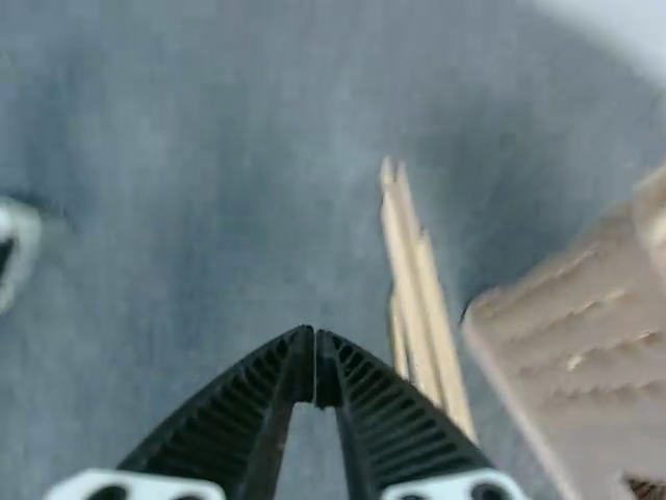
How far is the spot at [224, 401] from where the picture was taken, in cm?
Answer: Depth: 9.5 centimetres.
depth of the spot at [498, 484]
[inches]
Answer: The depth is 3.0 inches.
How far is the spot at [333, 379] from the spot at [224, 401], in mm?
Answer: It's about 28 millimetres.
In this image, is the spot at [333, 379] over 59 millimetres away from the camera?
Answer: yes
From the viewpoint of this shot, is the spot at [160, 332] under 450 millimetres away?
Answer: yes
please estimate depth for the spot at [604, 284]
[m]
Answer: Its depth is about 0.162 metres.
